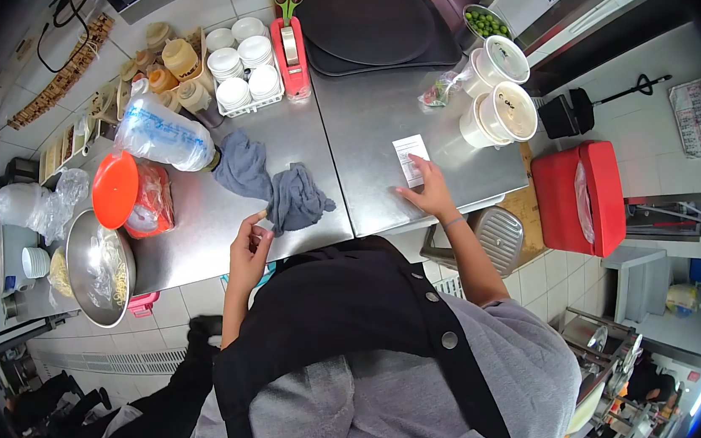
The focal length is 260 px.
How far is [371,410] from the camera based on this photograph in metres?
0.143

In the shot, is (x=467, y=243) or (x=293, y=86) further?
(x=293, y=86)

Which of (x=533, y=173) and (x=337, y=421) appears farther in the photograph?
(x=533, y=173)

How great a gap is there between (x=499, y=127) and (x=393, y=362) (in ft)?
1.914

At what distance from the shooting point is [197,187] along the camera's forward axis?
1.751 ft

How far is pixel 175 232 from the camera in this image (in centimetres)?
53.3

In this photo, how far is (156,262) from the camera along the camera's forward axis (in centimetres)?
52.8

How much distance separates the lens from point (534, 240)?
1.534 meters

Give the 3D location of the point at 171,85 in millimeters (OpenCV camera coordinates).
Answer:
(-388, -292, 407)

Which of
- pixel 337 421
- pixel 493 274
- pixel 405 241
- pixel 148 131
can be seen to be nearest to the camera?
pixel 337 421

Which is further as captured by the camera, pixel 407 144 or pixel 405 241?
pixel 405 241

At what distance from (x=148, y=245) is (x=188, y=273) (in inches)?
5.92

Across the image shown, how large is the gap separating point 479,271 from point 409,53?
0.578 meters

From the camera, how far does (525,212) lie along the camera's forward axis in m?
1.517

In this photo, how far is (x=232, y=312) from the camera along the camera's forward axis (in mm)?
362

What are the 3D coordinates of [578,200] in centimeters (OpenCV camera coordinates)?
(133.6, -11.5, 107.4)

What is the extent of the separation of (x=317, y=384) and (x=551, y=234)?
1.907m

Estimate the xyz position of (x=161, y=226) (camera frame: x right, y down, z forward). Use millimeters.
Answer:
(-449, 17, 496)

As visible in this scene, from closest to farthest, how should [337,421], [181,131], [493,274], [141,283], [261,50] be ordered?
1. [337,421]
2. [181,131]
3. [493,274]
4. [261,50]
5. [141,283]

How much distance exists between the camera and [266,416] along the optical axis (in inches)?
6.10

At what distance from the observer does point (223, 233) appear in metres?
0.540

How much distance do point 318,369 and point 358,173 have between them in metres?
0.469

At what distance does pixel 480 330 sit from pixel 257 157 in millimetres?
523
